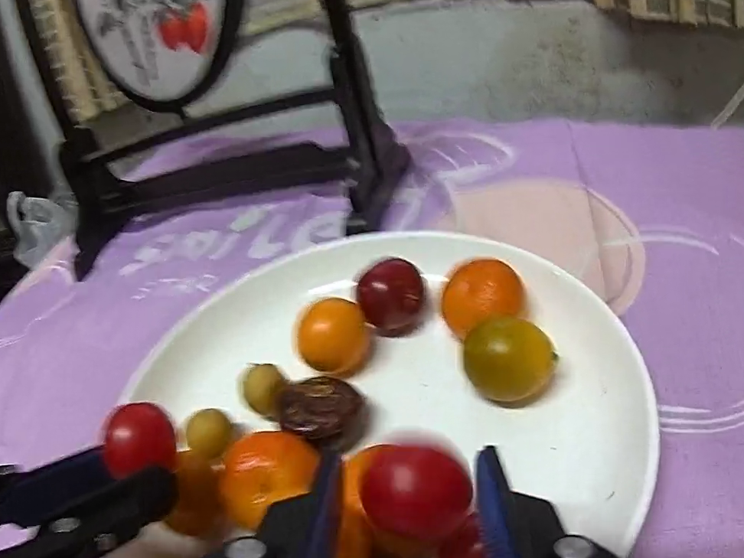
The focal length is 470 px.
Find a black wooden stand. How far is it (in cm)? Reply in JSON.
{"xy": [235, 164], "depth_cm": 38.5}
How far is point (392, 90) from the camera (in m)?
0.89
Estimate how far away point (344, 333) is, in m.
0.23
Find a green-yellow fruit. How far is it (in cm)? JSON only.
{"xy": [509, 360], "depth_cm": 19.5}
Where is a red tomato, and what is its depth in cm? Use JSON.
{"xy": [137, 438], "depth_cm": 13.1}
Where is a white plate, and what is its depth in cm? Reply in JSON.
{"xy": [579, 425], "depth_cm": 19.5}
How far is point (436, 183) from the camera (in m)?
0.38
